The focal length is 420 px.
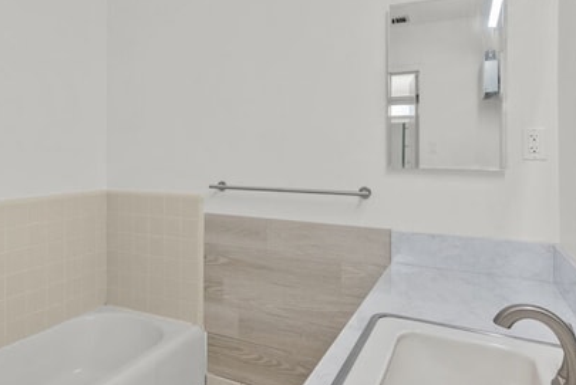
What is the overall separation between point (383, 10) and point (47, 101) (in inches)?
65.5

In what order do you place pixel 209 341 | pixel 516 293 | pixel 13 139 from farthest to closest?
pixel 209 341, pixel 13 139, pixel 516 293

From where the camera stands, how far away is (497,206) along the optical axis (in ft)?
5.45

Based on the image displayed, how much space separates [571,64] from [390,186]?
0.71 meters

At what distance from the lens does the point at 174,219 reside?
218cm

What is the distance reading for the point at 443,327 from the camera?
1.17 m

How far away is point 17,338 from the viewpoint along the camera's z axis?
1.86 meters

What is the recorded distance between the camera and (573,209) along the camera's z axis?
4.72 feet

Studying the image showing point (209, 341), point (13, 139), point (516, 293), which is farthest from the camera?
point (209, 341)

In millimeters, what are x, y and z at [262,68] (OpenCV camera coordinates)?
(-129, -596, 1955)

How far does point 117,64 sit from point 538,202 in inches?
83.5

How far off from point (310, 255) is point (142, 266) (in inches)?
38.4

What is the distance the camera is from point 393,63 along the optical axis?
1.73 m

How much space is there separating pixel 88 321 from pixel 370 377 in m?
1.80

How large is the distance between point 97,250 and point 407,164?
172cm

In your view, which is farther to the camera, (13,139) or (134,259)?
(134,259)

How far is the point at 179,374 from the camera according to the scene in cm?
195

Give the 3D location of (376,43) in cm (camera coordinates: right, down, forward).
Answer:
(36, -63, 177)

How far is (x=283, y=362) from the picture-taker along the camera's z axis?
2.01 metres

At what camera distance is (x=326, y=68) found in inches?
72.9

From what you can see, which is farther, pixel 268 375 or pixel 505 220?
pixel 268 375

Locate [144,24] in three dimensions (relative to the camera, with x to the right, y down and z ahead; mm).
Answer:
(-808, -943, 2180)

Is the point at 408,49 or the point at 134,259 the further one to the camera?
the point at 134,259
